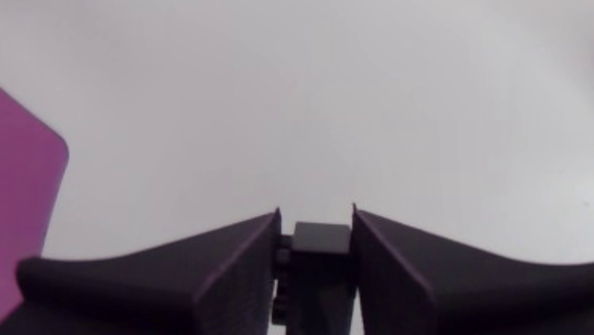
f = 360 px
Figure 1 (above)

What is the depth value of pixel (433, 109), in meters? approx. 0.191 meters
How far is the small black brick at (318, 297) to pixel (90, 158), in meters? approx. 0.170 meters
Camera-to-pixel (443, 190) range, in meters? approx. 0.193 meters
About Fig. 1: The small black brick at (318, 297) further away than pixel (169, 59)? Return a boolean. false
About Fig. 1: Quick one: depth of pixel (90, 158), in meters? approx. 0.196 meters
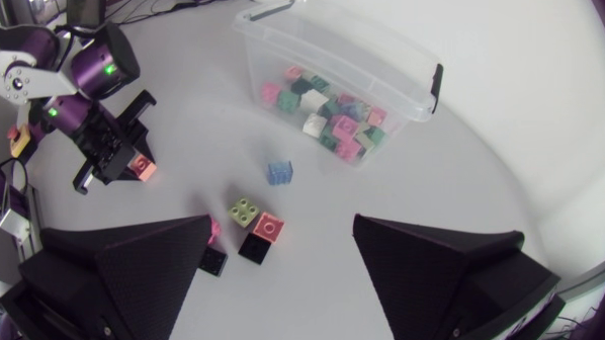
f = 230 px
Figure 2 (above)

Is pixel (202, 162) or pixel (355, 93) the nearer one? pixel (355, 93)
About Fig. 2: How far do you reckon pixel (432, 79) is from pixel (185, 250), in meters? approx. 0.314 meters
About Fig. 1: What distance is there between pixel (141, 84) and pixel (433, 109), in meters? approx. 0.170 meters
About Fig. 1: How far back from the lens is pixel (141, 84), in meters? approx. 0.193 meters
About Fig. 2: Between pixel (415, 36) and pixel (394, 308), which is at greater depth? pixel (415, 36)
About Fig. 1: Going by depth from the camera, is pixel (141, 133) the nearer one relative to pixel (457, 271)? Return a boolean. false
